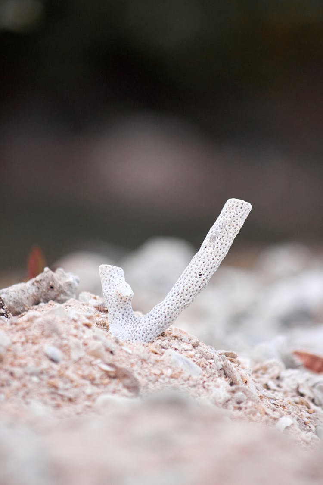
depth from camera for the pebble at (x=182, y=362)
approx. 27.6 centimetres
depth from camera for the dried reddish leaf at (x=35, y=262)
approx. 42.5 centimetres
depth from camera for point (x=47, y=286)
approx. 32.1 centimetres
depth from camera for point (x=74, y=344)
approx. 26.4 centimetres
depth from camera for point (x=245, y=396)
approx. 27.2 centimetres
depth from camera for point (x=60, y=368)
approx. 25.7 centimetres
